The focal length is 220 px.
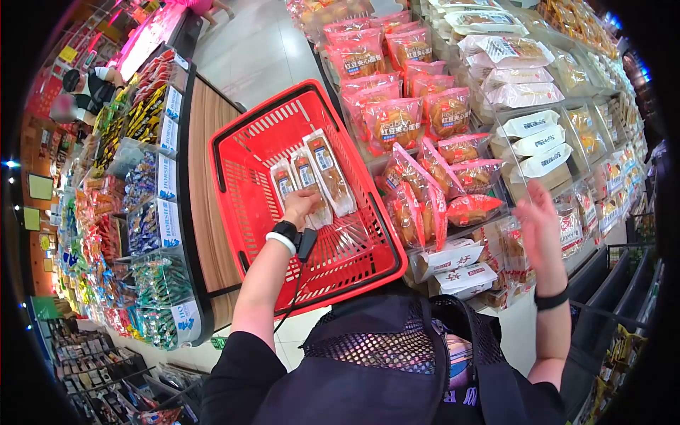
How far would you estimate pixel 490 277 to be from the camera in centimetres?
31.9

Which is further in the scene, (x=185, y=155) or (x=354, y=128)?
(x=185, y=155)

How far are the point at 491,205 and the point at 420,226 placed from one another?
0.527 feet

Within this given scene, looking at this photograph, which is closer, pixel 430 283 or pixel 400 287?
pixel 400 287

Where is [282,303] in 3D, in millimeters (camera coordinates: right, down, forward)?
(-128, 214, 445)

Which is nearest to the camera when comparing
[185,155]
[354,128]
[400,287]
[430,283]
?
[400,287]

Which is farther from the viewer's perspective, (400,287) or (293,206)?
(293,206)

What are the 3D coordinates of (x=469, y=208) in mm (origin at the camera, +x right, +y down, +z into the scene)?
(258, 1, 378)

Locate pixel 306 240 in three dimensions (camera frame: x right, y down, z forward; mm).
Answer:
(-69, 67, 448)

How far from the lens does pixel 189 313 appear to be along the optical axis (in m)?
0.578

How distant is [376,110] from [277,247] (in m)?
0.324

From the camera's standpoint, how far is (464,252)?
354 mm

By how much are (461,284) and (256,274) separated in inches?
14.26

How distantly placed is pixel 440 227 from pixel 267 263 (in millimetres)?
329

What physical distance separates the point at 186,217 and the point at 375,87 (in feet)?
2.618

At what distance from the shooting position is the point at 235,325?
0.263 m

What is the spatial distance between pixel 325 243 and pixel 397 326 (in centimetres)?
43.2

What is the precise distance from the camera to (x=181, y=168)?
0.742 meters

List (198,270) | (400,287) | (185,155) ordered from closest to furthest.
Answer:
(400,287), (198,270), (185,155)

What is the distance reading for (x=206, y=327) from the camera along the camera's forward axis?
633 millimetres

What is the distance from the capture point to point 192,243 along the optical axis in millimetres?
699

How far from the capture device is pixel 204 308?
64.7 centimetres

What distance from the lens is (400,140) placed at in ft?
1.459
